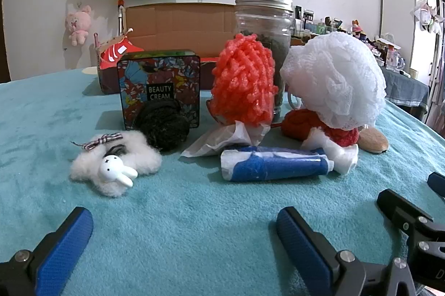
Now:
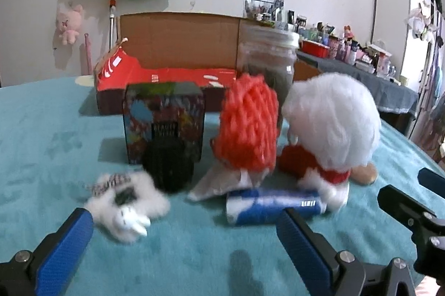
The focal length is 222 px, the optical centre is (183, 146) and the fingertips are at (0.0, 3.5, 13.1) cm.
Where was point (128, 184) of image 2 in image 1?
[119, 141]
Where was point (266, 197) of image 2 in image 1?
[265, 151]
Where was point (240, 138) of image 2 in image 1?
[231, 84]
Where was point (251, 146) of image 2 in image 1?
[244, 91]
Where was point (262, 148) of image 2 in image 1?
[256, 95]
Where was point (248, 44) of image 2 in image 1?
[242, 9]
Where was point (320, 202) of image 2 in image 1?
[327, 159]
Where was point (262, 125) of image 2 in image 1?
[255, 73]
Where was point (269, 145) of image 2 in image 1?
[263, 93]
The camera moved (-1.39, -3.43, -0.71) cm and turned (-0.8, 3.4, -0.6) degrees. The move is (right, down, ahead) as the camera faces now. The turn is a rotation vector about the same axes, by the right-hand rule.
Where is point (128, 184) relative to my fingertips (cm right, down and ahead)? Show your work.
Match in image 1: (119, 141)
Lens distortion: small
With the camera's turn undone = (119, 141) rotated by (0.8, -3.4, 0.6) degrees = (105, 137)
Shift in y = 137 - 184 = -47 px
Pixels from centre = 137 - 146 = -9 px
Depth = (focal length * move down - pixels from centre * move ahead) / shift = (222 * (-3.43) - (-9) * (-0.71)) / (-47) = (-761.46 - 6.39) / (-47) = -767.85 / (-47) = 16.3 cm
Right of the camera ≈ -4.2 cm
Down from the camera ≈ 2.9 cm
Offset = (right, down, depth) - fingertips = (-4.2, 2.9, 16.3) - (0.0, 3.5, 13.1) = (-4.2, -0.6, 3.2) cm
Would closing now pinch that exact spot? no
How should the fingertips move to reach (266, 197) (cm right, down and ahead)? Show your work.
Match in image 1: (265, 151)
Lens distortion: small
With the camera's turn undone = (265, 151) rotated by (0.8, -3.4, 0.6) degrees = (250, 149)
Shift in y = 149 - 197 = -48 px
Pixels from centre = 149 - 146 = 3 px
Depth = (focal length * move down - pixels from centre * move ahead) / shift = (222 * (-3.43) - 3 * (-0.71)) / (-48) = (-761.46 - (-2.13)) / (-48) = -759.33 / (-48) = 15.8 cm
Right of the camera ≈ 6.3 cm
Down from the camera ≈ 3.9 cm
Offset = (right, down, depth) - fingertips = (6.3, 3.9, 15.8) - (0.0, 3.5, 13.1) = (6.3, 0.4, 2.7) cm
Would closing now pinch that exact spot? no
